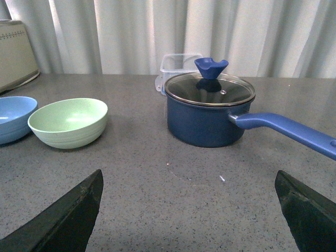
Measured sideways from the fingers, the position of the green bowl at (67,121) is 21.9 cm to the left.
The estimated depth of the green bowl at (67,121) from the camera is 43.5 cm.
